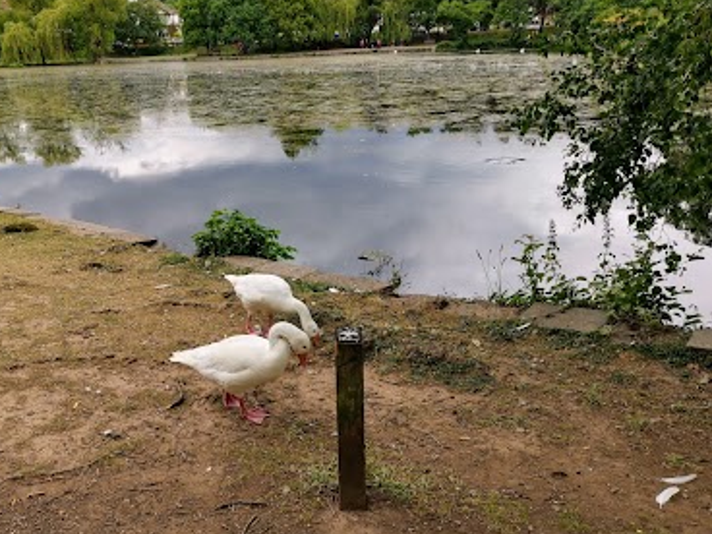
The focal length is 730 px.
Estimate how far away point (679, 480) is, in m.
3.994
